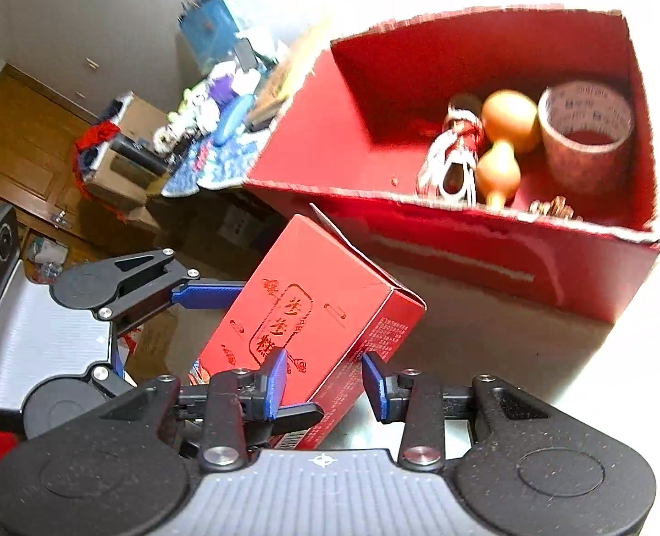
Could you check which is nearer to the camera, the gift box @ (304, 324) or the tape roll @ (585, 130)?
the gift box

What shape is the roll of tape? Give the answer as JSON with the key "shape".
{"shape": "ring"}

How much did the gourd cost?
I can't tell the gourd's price from a photo.

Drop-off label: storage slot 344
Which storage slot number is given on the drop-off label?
Slot 344.

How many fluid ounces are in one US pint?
One US pint is 16 US fluid ounces.

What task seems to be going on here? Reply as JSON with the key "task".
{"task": "handling a small red carton with grippers"}

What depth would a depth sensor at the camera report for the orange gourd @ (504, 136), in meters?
0.226 metres

